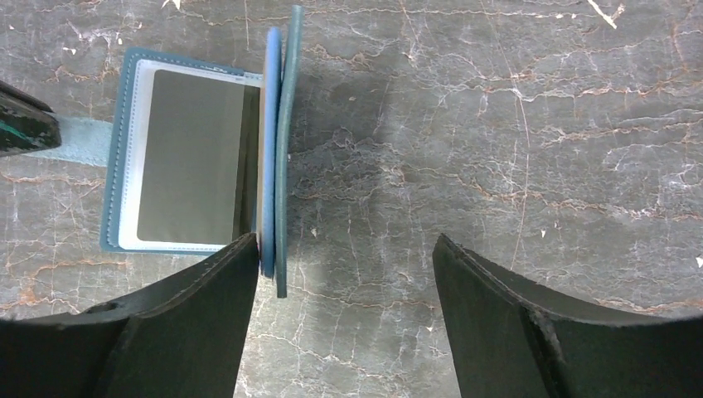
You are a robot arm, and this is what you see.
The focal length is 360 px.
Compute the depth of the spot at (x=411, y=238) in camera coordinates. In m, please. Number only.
0.188
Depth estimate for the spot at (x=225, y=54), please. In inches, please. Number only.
8.1
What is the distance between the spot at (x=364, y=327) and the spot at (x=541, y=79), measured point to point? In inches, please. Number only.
6.3
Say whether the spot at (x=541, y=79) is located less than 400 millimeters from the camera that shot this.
Yes.
